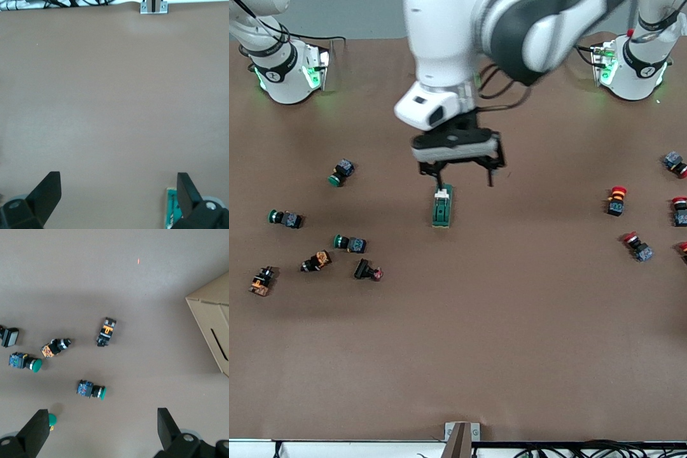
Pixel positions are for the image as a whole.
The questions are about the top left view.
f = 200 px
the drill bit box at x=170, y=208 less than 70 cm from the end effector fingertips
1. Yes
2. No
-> 1
